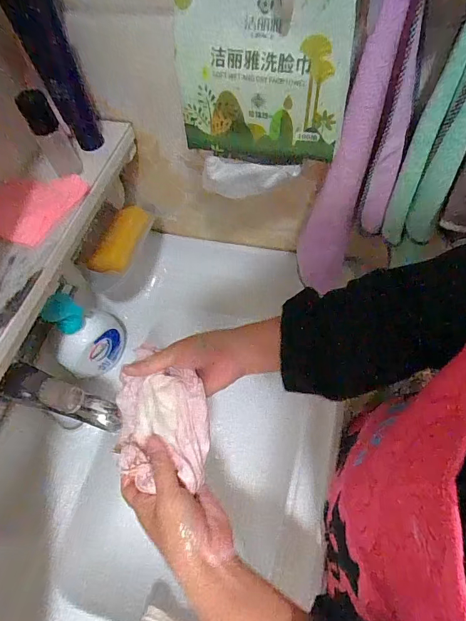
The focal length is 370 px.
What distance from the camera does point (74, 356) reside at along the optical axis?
0.563m

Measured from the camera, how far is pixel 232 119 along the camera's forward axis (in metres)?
0.365

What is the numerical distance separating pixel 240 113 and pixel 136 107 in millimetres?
217

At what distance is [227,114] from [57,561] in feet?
1.943

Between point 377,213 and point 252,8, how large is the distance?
0.259 meters

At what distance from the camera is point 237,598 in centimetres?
28.6

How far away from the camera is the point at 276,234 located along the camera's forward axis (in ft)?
2.103

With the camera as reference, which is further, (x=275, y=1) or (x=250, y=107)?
(x=250, y=107)

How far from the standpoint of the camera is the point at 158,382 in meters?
0.407

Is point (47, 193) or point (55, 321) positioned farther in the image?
point (55, 321)

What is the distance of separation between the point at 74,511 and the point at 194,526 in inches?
12.58

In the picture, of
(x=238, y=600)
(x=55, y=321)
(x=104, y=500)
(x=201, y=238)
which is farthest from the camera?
(x=201, y=238)

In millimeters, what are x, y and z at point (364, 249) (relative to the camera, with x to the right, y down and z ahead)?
(179, -83, 496)

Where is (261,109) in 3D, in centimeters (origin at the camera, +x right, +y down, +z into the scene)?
(2.7, -18.8, 35.0)

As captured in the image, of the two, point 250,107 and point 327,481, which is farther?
point 327,481

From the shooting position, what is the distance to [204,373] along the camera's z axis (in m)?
0.408

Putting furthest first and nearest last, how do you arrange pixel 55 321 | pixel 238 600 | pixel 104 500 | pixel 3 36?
pixel 104 500, pixel 55 321, pixel 3 36, pixel 238 600

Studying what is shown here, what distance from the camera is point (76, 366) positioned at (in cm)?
57.2

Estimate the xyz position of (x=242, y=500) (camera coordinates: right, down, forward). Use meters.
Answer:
(0.016, 0.321, 0.614)

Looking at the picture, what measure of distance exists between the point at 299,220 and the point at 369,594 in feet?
1.580

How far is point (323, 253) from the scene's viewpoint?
0.508 metres

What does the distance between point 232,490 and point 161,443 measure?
1.060 feet

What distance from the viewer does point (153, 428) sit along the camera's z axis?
0.373 m
